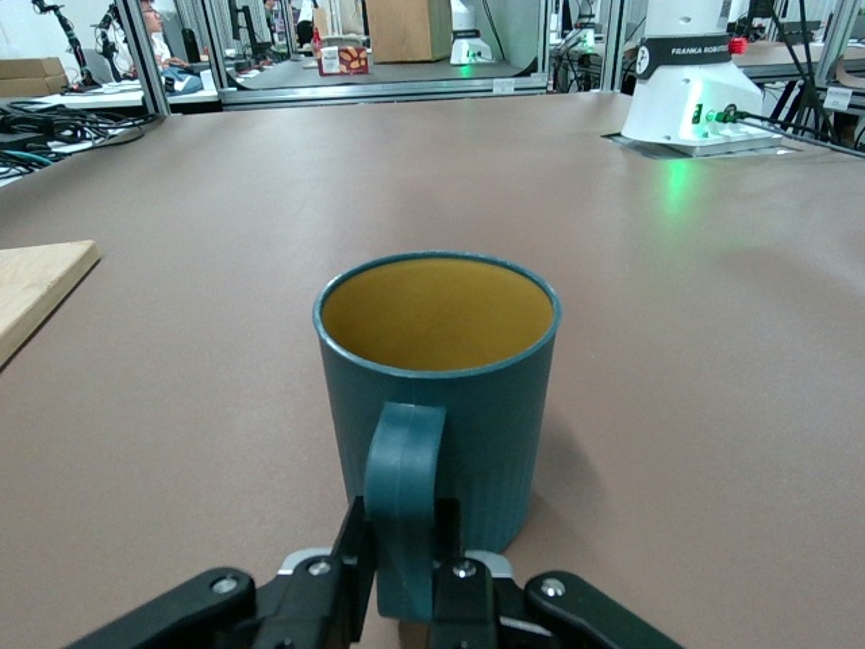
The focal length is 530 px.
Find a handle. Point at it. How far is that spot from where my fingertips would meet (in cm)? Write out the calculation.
Where the fingertips would meet: at (403, 528), depth ≈ 16.4 cm
Handle: at (407, 440), depth ≈ 13.9 cm
Forward = object depth − fingertip depth = 13.9 − 16.4 = -2.5 cm
Right of the fingertips ≈ 0.3 cm
Down from the fingertips ≈ -3.3 cm
Distance = √(forward² + right² + down²) = √((-2.5)² + 0.3² + (-3.3)²) = 4.2 cm
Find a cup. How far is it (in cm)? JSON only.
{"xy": [437, 338], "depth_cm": 22.2}
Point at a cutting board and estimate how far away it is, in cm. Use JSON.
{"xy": [37, 276], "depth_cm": 41.3}
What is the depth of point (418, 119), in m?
1.134
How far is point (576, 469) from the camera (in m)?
0.238
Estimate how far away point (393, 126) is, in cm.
107.6
